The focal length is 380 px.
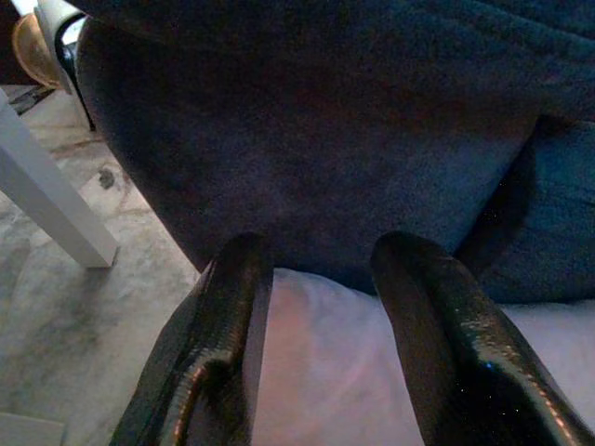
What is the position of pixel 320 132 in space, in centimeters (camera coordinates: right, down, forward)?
(1.0, -4.2, 17.3)

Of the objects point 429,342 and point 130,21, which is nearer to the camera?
point 429,342

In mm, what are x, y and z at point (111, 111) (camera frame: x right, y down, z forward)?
(-85, -52, 170)

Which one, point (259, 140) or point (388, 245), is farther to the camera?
point (259, 140)

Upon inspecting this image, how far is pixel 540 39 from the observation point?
107 mm

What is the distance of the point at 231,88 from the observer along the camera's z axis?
15.2 centimetres

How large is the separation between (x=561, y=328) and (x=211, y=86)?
0.262 meters

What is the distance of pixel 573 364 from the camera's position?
233 millimetres

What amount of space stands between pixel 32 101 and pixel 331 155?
0.946 metres

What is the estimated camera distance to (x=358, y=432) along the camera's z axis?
0.229m

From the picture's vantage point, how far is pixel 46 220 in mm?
502

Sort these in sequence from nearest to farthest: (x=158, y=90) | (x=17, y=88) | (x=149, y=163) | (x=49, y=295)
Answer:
(x=158, y=90) → (x=149, y=163) → (x=49, y=295) → (x=17, y=88)

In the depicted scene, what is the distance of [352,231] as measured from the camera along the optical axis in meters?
0.241

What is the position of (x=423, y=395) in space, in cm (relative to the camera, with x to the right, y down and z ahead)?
(2.4, 3.3, 7.3)

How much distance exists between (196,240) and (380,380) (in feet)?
0.495

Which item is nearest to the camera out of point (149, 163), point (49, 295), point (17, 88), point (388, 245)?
point (388, 245)

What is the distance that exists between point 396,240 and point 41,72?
3.047ft

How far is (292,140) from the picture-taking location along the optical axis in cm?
17.9

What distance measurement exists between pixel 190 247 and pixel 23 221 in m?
0.582

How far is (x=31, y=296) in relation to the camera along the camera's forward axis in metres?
0.595

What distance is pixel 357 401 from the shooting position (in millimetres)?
230

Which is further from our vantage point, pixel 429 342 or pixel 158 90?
pixel 158 90

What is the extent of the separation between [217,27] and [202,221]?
0.480ft
